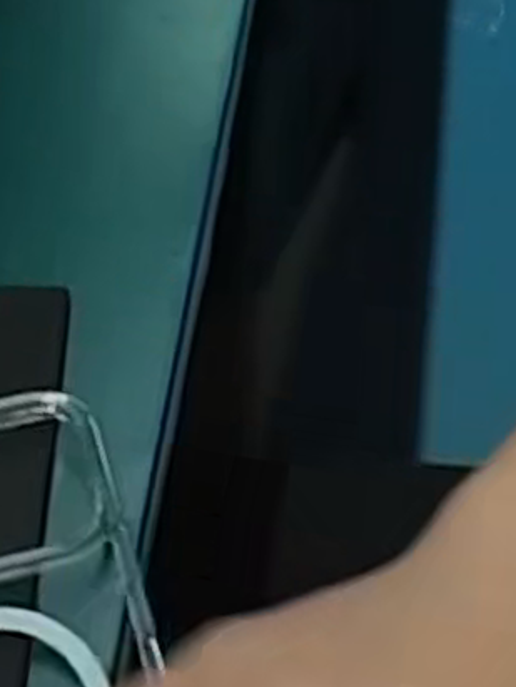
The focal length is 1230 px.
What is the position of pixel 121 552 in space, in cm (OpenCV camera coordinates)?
(-3.4, 5.2, 30.6)

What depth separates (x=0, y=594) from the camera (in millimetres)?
293

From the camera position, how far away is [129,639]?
0.29 m

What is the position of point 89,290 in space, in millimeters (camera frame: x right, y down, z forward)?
(-54, -17, 393)

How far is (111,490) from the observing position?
31.3 centimetres

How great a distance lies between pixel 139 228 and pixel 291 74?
44.3 centimetres

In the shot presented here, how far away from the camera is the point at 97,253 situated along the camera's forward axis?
0.41 m

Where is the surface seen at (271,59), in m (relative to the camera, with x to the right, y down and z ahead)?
(0.008, -0.188, 0.821)

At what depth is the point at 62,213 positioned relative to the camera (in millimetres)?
416

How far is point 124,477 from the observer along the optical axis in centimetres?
32.0

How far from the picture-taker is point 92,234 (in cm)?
41.1

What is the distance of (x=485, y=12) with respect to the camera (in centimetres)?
144.9

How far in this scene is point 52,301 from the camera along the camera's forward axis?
0.35 m
